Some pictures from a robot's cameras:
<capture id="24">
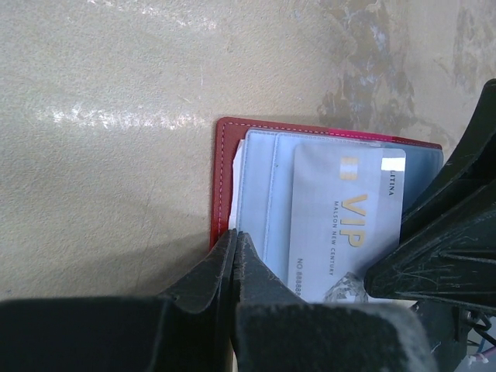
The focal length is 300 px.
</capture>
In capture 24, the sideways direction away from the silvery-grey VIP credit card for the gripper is left.
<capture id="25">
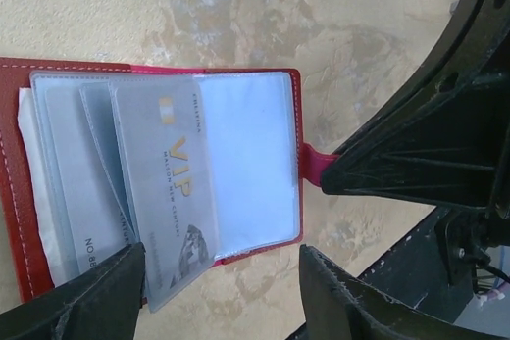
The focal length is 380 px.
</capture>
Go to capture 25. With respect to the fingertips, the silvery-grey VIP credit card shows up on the left side of the frame.
